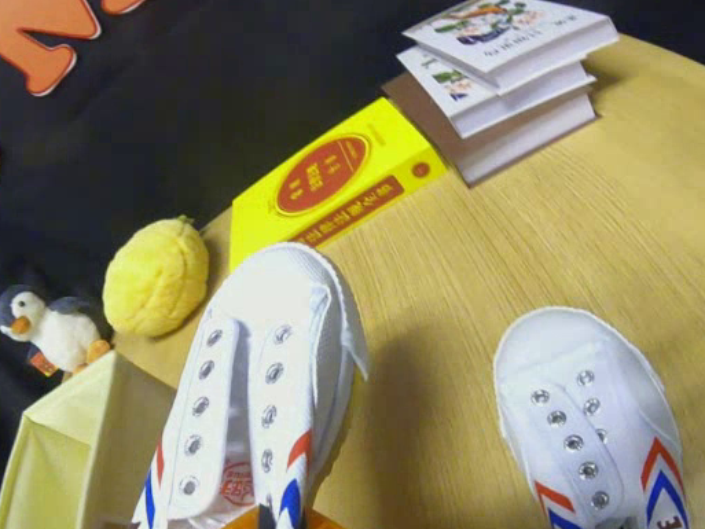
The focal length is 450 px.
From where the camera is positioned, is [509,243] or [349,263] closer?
[509,243]

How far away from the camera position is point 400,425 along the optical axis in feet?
0.951

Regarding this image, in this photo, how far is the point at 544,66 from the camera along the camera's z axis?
0.348 meters

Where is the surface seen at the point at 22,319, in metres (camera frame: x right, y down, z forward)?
(-0.522, 0.084, 0.576)

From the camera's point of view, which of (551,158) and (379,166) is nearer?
(551,158)

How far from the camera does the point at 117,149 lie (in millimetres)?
703

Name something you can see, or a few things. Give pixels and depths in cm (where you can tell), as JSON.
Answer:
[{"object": "held shoe", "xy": [245, 404]}, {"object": "yellow book", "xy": [334, 184], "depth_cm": 47.5}, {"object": "round yellow plush", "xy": [155, 278], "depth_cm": 50.9}, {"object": "small penguin toy", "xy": [55, 330], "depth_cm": 61.5}, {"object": "storage box", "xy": [61, 500], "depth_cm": 29.3}]

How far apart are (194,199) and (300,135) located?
0.246 metres

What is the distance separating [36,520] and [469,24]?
0.744 meters

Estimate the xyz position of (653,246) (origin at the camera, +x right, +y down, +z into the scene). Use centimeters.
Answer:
(21.3, -2.3, 26.6)

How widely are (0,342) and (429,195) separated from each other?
1.144 metres

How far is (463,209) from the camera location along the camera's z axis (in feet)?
1.319

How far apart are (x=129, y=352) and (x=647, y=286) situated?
66.7 cm

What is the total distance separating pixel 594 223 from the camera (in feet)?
1.014

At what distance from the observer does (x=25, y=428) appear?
1.008ft

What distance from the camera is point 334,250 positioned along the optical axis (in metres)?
0.469

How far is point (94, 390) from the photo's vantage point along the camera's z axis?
271mm
